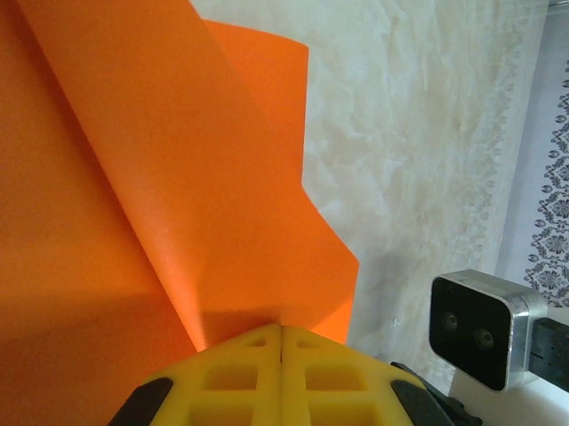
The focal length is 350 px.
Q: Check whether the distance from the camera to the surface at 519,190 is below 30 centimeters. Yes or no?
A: no
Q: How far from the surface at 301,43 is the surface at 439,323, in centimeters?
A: Best guess: 14.3 centimeters.
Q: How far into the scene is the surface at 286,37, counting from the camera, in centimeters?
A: About 10.3 centimeters.
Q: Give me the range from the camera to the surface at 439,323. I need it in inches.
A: It's roughly 6.7 inches from the lens.
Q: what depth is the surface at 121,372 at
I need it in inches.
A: Approximately 3.0 inches.
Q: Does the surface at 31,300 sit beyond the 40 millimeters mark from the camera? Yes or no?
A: yes
